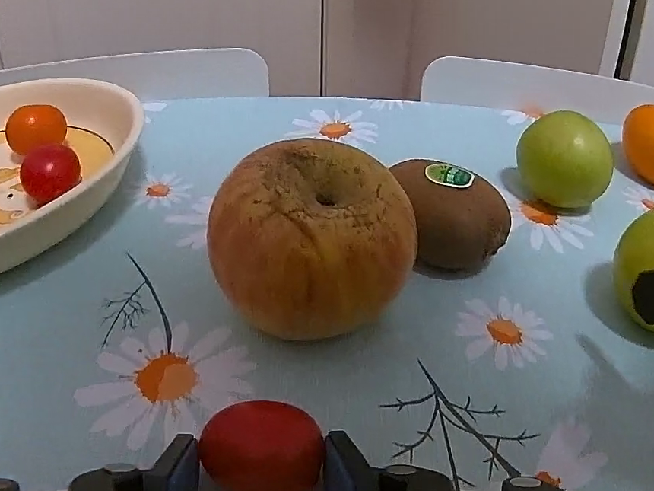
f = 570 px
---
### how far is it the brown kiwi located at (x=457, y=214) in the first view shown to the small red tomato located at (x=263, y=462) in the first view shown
Close to 131 mm.

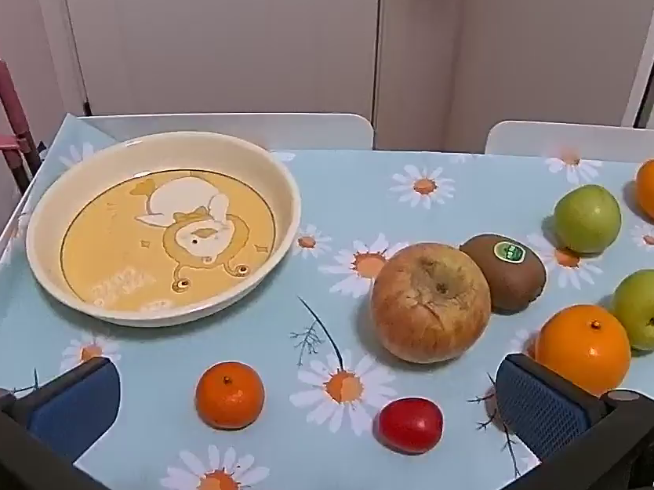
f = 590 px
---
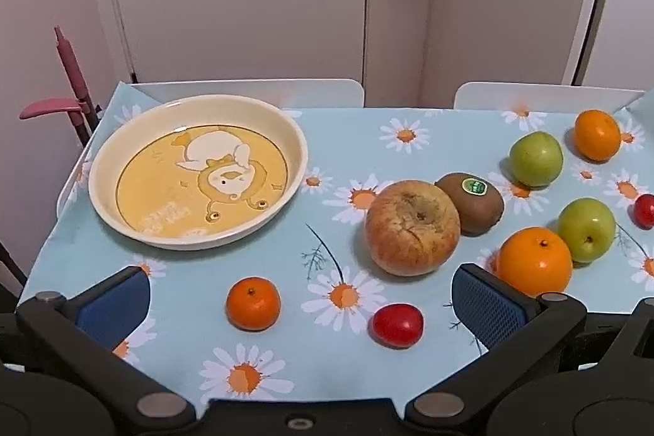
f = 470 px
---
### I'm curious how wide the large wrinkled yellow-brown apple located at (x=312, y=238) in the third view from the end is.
Approximately 69 mm.

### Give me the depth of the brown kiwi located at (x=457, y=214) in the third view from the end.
I'd estimate 214 mm.

